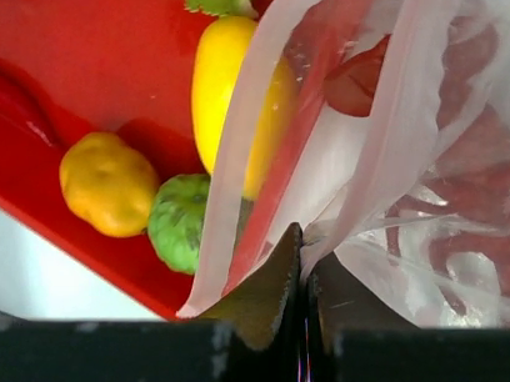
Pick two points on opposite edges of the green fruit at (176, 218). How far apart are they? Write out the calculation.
Physical size ~ 6.5 cm
Opposite edges: (169, 266), (183, 175)
Size in pixels = sqrt((183 - 169)**2 + (266 - 175)**2) = 92 px
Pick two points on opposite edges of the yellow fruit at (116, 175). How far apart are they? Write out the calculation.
Physical size ~ 6.4 cm
Opposite edges: (84, 219), (136, 151)
Size in pixels = sqrt((136 - 84)**2 + (219 - 151)**2) = 86 px
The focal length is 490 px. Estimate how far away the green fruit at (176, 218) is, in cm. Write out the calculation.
Distance = focal length * physical size / size in pixels = 490 * 6.5 / 92 = 34.6 cm
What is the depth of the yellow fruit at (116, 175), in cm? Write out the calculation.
Distance = focal length * physical size / size in pixels = 490 * 6.4 / 86 = 36.5 cm
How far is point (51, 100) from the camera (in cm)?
42.7
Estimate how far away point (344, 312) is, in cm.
9.1
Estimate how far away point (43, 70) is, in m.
0.420
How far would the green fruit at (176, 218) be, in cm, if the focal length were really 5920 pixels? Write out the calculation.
Distance = focal length * physical size / size in pixels = 5920 * 6.5 / 92 = 418.3 cm
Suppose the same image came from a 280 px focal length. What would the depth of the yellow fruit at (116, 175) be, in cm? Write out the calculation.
Distance = focal length * physical size / size in pixels = 280 * 6.4 / 86 = 20.8 cm
